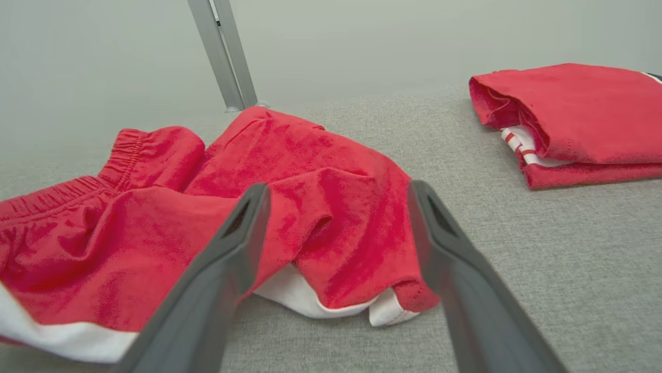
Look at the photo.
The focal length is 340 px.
Which would the camera see as farther away: pixel (184,255) or pixel (75,151)? Answer: Pixel (75,151).
Given pixel (597,239) and pixel (336,49), return the one farther from the camera. Answer: Pixel (336,49).
how much further back is pixel (244,44) compared to pixel (374,331)
I need it in inches. Answer: 19.5 in.
